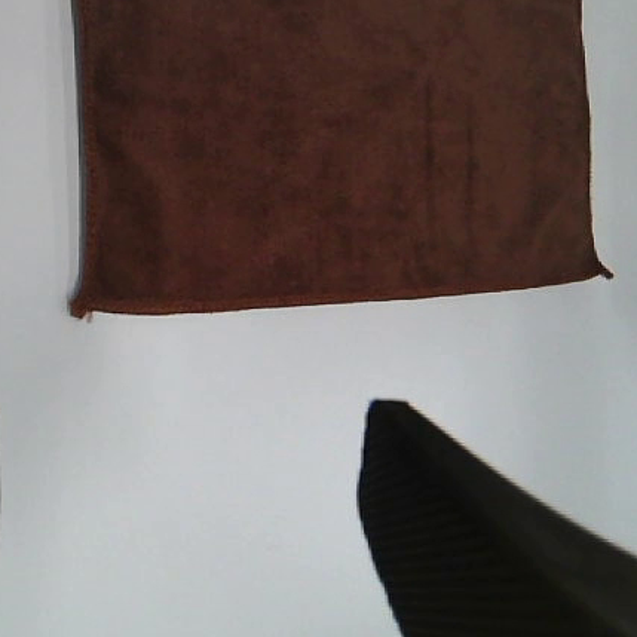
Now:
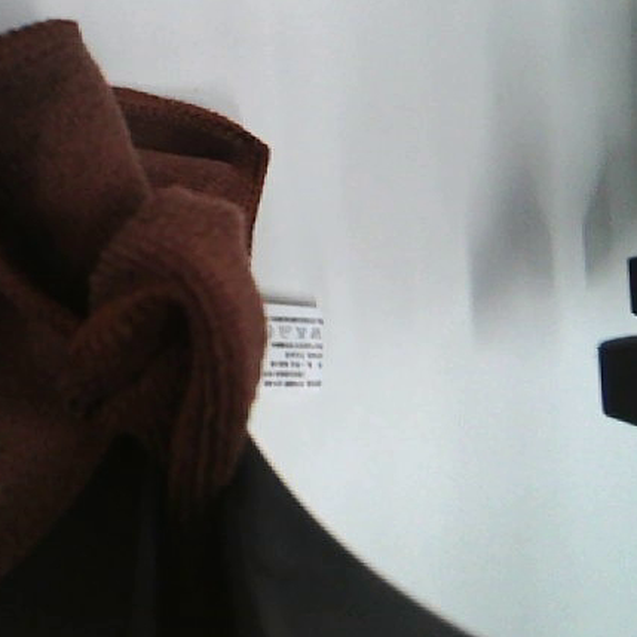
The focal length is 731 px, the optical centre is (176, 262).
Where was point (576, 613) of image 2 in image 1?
[635, 325]
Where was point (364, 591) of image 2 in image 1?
on the gripper
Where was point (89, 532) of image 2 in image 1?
on the gripper
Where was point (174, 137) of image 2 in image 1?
out of view
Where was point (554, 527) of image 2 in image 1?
[621, 253]
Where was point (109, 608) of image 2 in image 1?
on the gripper
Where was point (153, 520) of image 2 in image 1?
on the gripper
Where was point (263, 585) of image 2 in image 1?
on the gripper
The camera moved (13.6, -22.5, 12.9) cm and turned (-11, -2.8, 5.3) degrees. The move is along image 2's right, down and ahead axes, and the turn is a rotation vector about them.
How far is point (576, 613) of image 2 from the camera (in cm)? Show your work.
Same point in image 1: (635, 325)
Lens distortion: too large to triangulate
Estimated depth: about 31.4 cm
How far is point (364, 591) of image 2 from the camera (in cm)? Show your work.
Same point in image 1: it moves with the camera, so can't triangulate
Estimated depth: about 6.8 cm
